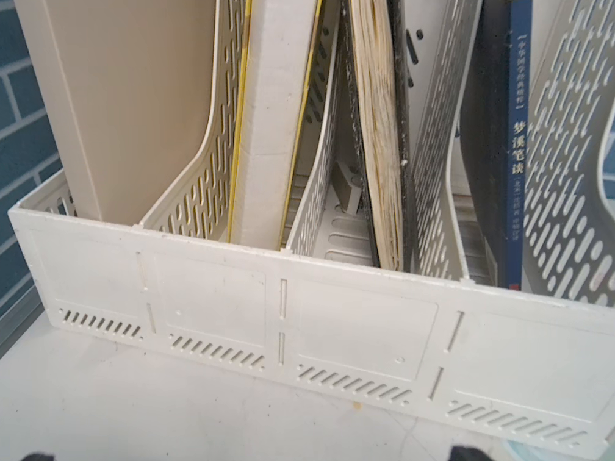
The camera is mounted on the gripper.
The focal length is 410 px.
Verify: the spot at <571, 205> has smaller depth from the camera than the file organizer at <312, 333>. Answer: No
